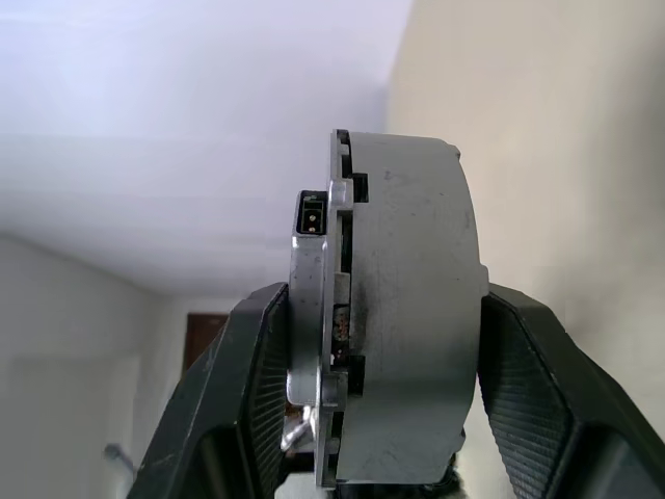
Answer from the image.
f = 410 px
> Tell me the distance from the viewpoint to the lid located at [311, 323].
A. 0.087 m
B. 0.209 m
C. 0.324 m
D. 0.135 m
A
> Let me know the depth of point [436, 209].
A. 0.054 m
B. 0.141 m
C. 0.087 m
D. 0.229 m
C
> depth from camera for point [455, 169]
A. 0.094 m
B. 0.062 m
A
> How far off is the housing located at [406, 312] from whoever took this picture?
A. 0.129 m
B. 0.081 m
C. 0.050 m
B
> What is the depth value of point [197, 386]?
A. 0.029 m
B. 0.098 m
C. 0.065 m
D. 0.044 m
C
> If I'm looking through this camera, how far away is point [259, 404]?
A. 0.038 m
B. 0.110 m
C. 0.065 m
C
